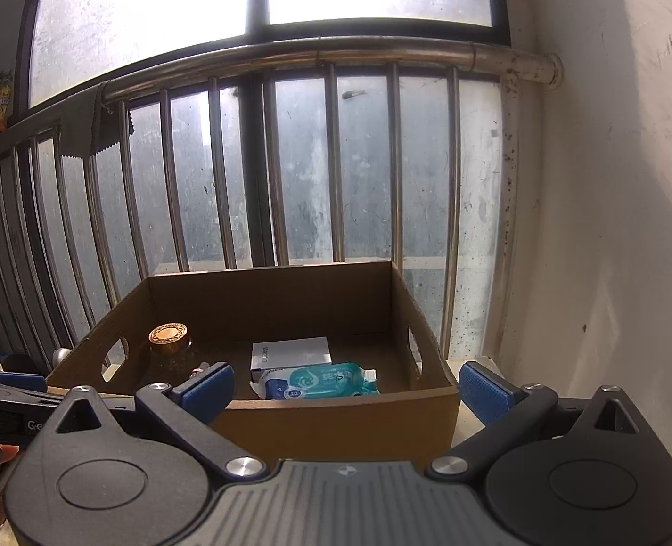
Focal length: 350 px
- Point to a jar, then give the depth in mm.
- (169, 341), 389 mm
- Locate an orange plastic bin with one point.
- Orange plastic bin not visible
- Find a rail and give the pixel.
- (303, 53)
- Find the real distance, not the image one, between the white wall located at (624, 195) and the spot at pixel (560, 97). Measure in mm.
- 271 mm
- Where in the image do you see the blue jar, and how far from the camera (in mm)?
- Not found
